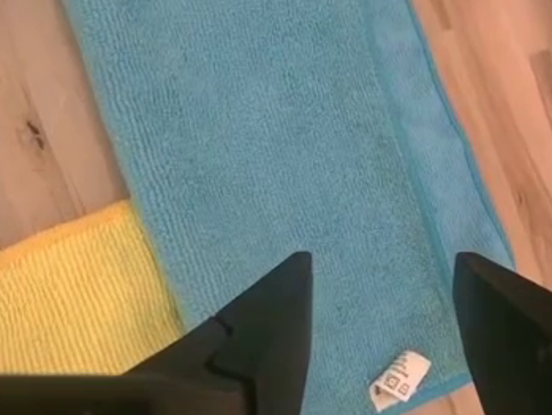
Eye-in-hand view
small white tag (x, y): (400, 376)
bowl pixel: Can't see any bowl
